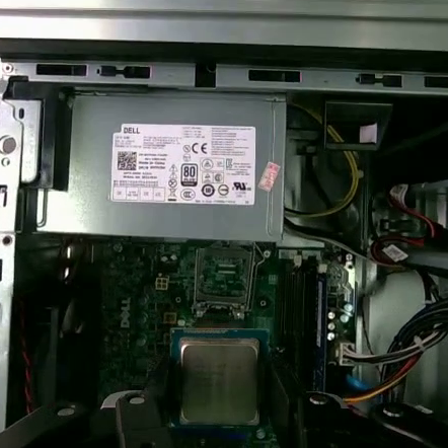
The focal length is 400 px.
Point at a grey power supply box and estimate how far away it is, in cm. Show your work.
Pixel: (170, 164)
Edges: (70, 160), (280, 168)
Apparent size = √((280 - 70)² + (168 - 160)²) = 210 px
Actual size ≈ 11.4 cm
Depth = focal length · actual size / apparent size = 400 · 11.4 / 210 = 21.7 cm
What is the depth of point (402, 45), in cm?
37.8
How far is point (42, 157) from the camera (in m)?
0.207
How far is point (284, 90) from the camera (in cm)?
21.0
